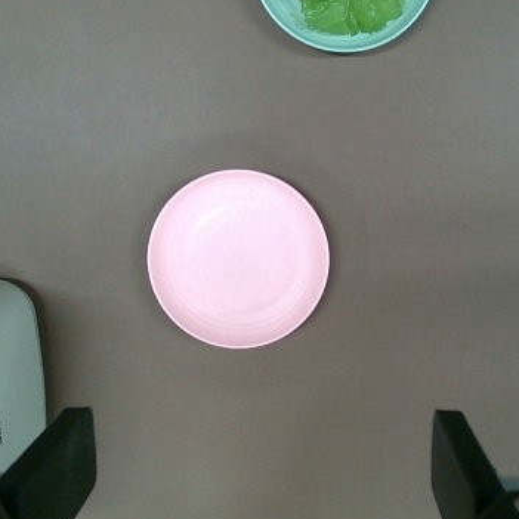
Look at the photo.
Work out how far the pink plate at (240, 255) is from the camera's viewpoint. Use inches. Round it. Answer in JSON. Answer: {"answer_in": 26}
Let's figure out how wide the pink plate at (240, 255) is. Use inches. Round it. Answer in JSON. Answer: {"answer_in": 8}
